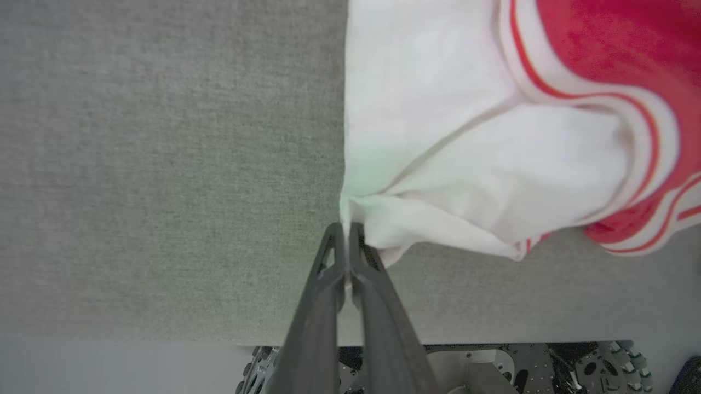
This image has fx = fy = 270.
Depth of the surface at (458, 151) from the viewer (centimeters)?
~10.1 cm.
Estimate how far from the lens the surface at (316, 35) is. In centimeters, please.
~9.6 cm.
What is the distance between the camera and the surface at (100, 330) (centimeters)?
~12.8 cm.
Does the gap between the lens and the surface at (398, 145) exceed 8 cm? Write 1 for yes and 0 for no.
1
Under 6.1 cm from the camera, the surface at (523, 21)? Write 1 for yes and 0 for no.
0
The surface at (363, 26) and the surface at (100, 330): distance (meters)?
~0.185 m.
